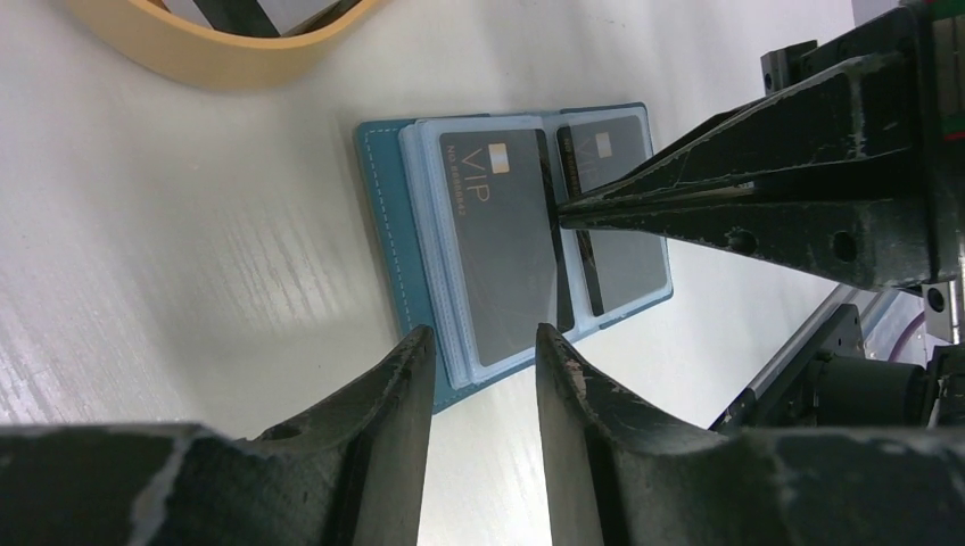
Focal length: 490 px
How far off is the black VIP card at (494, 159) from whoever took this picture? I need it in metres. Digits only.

0.187

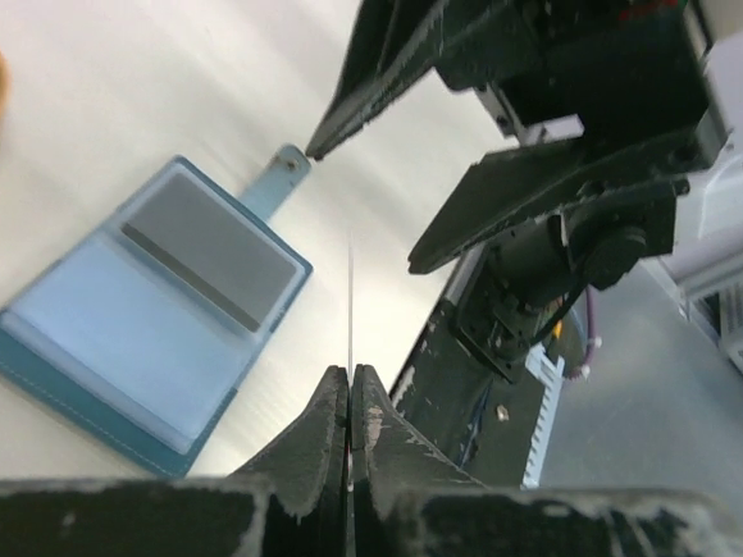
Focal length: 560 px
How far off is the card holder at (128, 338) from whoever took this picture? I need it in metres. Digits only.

0.251

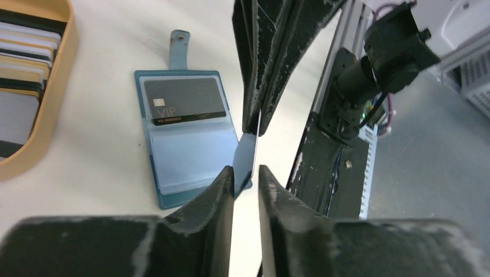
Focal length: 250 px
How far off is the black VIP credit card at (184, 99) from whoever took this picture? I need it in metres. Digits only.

0.286

